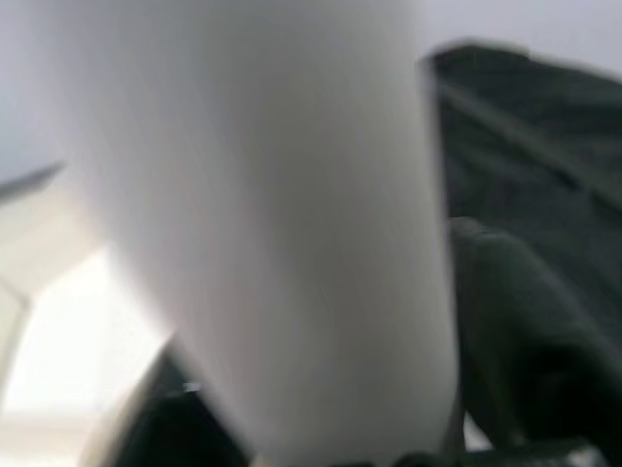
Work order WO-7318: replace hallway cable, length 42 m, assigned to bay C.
What's the camera depth reading for the spot at (333, 204)? Use centimetres. -> Roughly 6.6 cm.
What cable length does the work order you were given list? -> 42 m
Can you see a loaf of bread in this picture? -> No, there is no loaf of bread in view.
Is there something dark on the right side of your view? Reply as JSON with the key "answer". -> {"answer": "yes"}
Tell me if the spot at (267, 204) is nearer to the camera than 3 cm. (yes/no) -> No.
Give me the range from the camera to the spot at (158, 140). Use centimetres. -> Roughly 6.1 cm.
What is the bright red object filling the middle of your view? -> It's pale grey, not red.
